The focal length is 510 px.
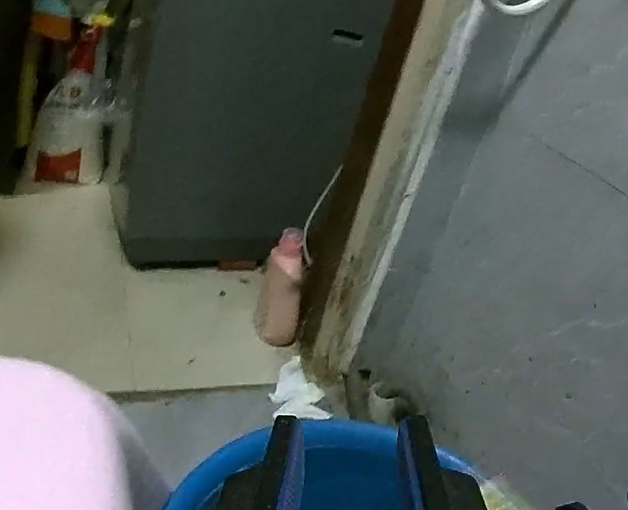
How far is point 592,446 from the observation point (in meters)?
0.537

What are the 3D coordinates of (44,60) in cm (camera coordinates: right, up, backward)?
(-81.9, 60.7, -129.1)

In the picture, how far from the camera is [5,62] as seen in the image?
1091mm

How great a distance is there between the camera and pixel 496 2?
0.545 m

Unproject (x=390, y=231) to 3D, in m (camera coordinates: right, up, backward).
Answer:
(0.124, 0.040, -0.818)

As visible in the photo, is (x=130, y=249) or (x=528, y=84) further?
(x=130, y=249)

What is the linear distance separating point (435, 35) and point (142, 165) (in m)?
0.624

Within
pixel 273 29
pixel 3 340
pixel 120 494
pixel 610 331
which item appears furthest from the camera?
pixel 273 29

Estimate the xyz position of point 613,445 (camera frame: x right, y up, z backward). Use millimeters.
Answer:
(369, -229, -507)

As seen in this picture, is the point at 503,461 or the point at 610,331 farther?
the point at 503,461

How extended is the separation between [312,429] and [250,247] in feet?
2.833

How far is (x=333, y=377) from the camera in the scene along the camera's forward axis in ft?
3.139

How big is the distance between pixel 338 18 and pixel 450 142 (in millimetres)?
425

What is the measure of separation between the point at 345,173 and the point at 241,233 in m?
0.372

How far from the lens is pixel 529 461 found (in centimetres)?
62.9

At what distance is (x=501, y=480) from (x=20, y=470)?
2.331 feet

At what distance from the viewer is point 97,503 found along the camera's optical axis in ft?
0.481

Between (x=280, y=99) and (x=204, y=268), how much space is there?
1.449 ft

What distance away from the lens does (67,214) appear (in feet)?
4.136

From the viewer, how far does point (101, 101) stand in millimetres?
1369

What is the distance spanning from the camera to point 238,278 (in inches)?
47.18

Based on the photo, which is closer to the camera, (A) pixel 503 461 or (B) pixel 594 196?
(B) pixel 594 196

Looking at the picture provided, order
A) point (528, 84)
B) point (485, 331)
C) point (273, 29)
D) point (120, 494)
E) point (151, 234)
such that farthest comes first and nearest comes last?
point (151, 234), point (273, 29), point (485, 331), point (528, 84), point (120, 494)
